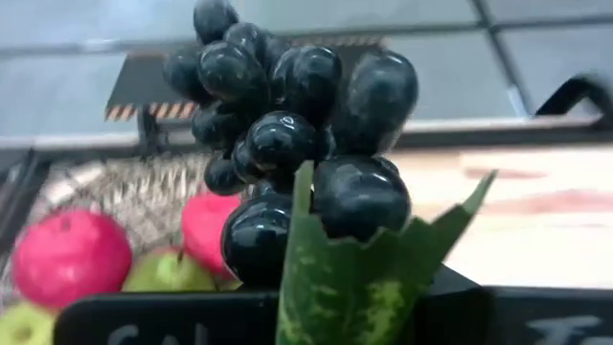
Depth estimate for point 492,215, please.
about 0.365 m
Depth estimate for point 133,34, please.
about 2.127 m
Depth estimate for the green pear at 169,273, please.
about 0.240 m
